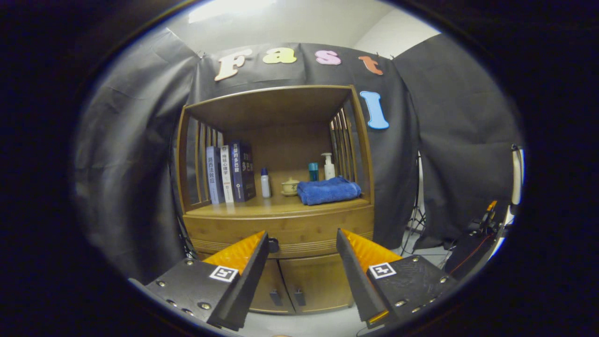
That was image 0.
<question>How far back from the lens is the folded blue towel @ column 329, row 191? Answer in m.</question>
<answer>About 0.426 meters</answer>
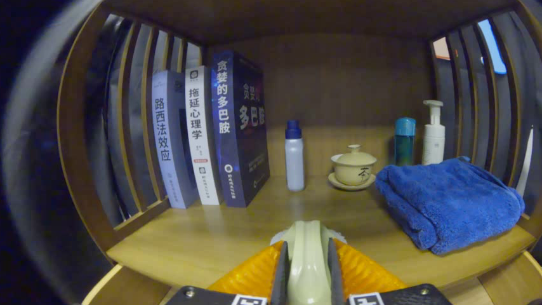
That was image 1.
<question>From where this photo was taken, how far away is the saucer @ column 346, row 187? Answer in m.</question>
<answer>About 0.328 meters</answer>
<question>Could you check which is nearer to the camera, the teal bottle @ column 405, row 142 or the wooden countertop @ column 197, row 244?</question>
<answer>The wooden countertop</answer>
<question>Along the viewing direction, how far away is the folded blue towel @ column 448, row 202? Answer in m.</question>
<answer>About 0.147 meters</answer>
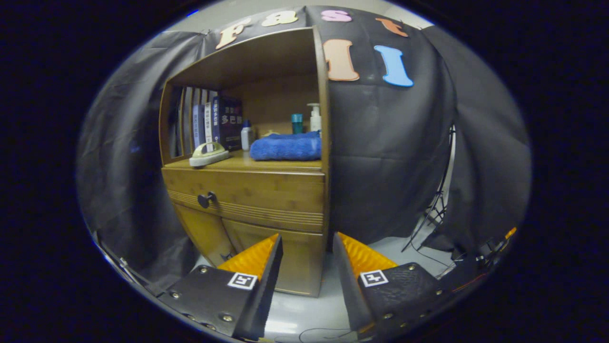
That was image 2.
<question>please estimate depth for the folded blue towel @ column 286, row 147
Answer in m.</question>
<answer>About 0.332 meters</answer>
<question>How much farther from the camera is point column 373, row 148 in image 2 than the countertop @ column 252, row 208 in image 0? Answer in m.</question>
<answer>0.236 meters</answer>
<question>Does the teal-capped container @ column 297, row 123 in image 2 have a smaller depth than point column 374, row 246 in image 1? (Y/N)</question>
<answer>N</answer>
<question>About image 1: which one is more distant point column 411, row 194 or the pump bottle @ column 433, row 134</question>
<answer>The pump bottle @ column 433, row 134</answer>
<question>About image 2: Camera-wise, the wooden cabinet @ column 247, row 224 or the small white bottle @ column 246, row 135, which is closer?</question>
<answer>The wooden cabinet</answer>
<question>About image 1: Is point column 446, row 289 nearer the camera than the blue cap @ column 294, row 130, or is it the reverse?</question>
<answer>Point column 446, row 289</answer>
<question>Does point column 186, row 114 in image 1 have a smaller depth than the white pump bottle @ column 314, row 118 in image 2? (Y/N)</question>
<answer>Y</answer>
